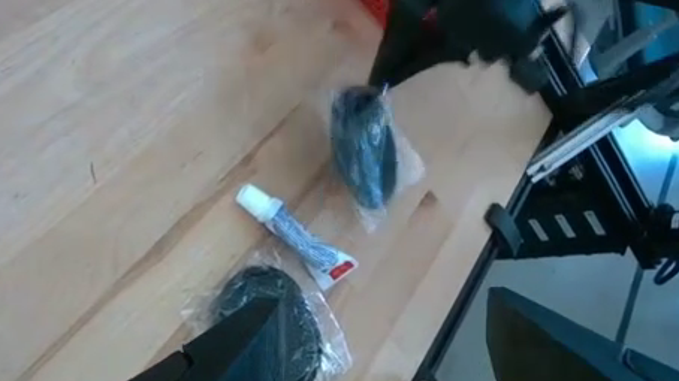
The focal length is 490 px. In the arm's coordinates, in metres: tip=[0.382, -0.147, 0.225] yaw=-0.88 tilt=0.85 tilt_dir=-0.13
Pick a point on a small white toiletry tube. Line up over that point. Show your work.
Small white toiletry tube: at (295, 235)
Where the gripper would land: (107, 309)
Offset right in the picture ~ 0.111 m
Offset up in the picture ~ 0.051 m
Picture right, in the arm's axes = (cos(yaw), sin(yaw)) = (cos(-0.88), sin(-0.88)) = (0.637, -0.771)
Picture up, in the arm's axes = (-sin(yaw), cos(yaw)) = (0.771, 0.637)
Move = offset right * picture right + offset up * picture up = 0.111 * (0.637, -0.771) + 0.051 * (0.771, 0.637) = (0.110, -0.053) m
Goal = tip + move = (0.382, -0.147) + (0.110, -0.053) = (0.492, -0.200) m
Distance to move = sqrt(0.110**2 + (-0.053)**2) = 0.122 m
Lined up already (within 0.02 m)? 0.122 >= 0.02, so no
